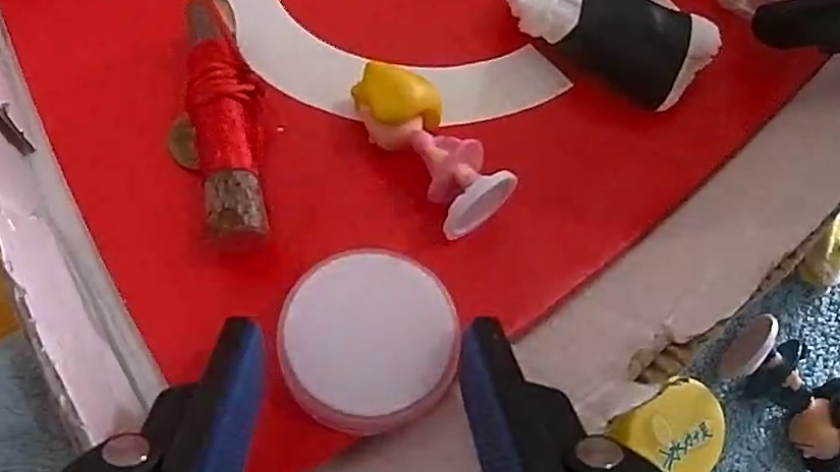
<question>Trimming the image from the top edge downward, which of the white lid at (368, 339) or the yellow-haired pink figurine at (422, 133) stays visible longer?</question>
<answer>the white lid</answer>
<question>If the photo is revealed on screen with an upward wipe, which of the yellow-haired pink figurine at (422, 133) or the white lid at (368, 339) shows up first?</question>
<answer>the white lid</answer>
